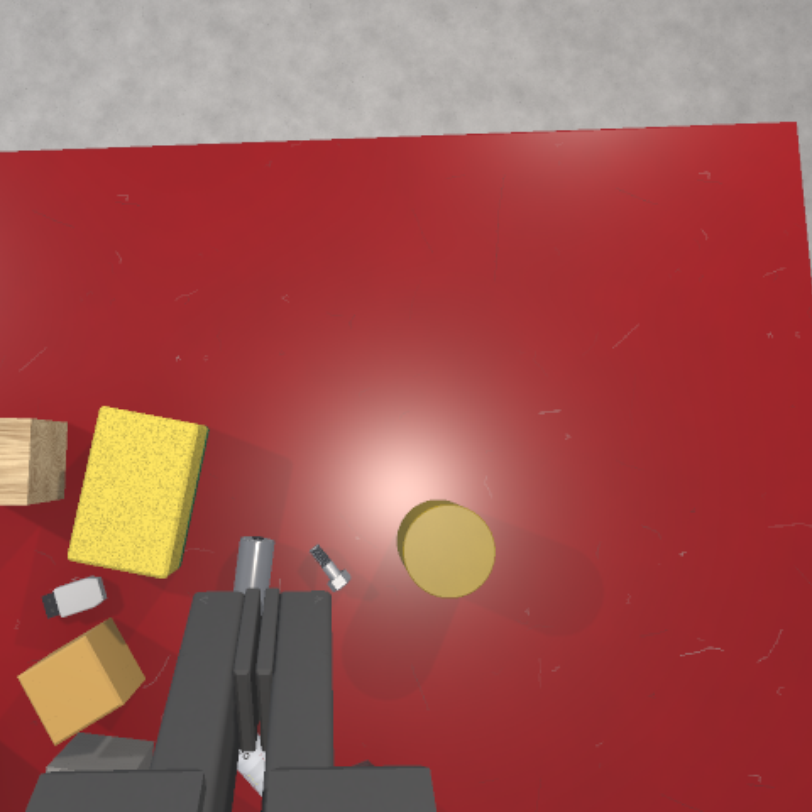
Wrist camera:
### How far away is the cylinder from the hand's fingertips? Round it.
around 26 centimetres

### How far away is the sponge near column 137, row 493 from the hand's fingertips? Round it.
around 28 centimetres

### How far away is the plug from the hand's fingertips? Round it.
around 32 centimetres

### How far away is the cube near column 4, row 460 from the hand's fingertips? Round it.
around 30 centimetres

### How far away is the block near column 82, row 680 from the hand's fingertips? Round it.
around 30 centimetres

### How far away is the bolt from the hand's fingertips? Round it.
around 28 centimetres

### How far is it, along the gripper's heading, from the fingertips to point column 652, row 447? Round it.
around 26 centimetres

